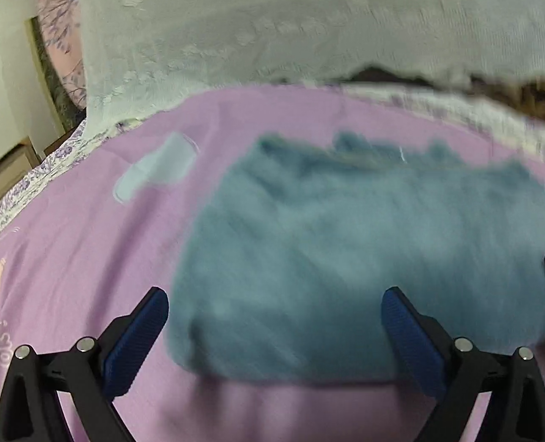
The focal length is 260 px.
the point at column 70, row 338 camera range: 6.1 inches
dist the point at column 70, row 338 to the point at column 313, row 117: 16.8 inches
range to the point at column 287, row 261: 6.2 inches
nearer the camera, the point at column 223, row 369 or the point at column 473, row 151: the point at column 223, row 369
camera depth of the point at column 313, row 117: 15.3 inches
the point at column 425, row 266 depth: 5.4 inches
